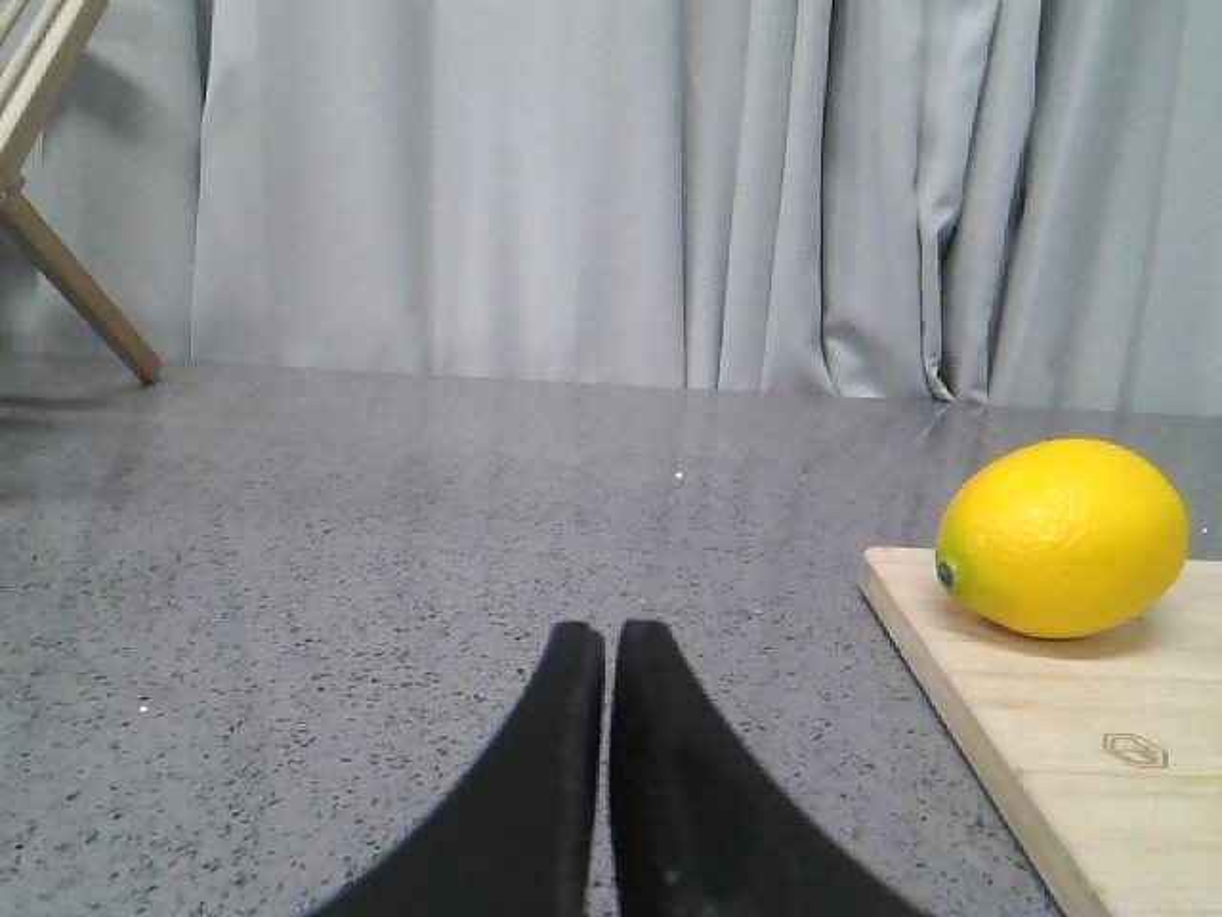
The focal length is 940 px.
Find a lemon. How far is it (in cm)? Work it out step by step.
Location: (1062, 537)
Edge pixels: (1063, 440), (1063, 639)
Apparent size = 639 - 440 = 199 px
True size: about 6.9 cm
Distance = focal length * true size / apparent size = 940 * 6.9 / 199 = 32.6 cm
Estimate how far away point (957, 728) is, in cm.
29.6
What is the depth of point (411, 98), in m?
0.672
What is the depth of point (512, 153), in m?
0.686
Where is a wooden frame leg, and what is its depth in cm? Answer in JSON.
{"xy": [67, 270], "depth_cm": 54.2}
